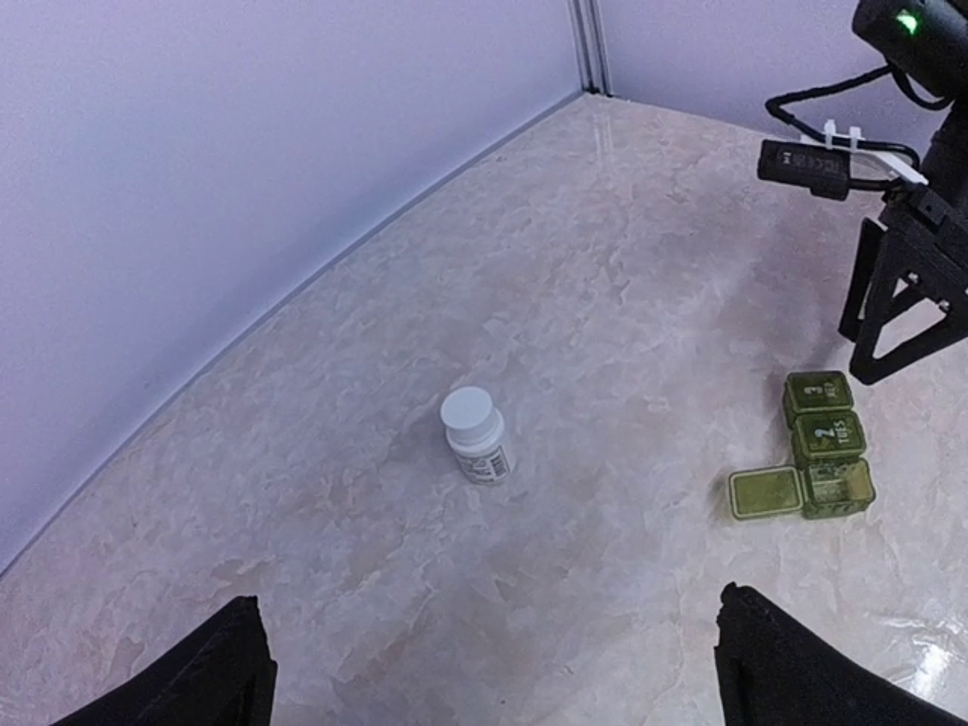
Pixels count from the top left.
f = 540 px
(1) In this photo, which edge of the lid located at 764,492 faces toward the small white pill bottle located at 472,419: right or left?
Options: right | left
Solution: left
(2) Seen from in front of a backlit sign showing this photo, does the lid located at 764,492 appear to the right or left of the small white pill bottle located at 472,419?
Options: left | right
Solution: right
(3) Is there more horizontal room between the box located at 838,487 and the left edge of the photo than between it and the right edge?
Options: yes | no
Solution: yes
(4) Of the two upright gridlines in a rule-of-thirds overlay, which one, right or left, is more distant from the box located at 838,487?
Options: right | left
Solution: left
